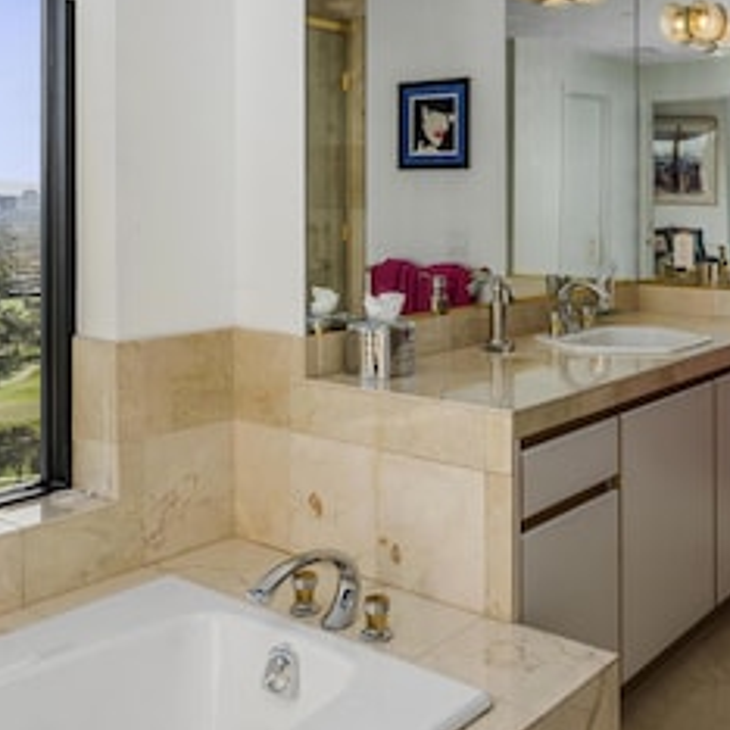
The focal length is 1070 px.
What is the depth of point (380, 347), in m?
2.633
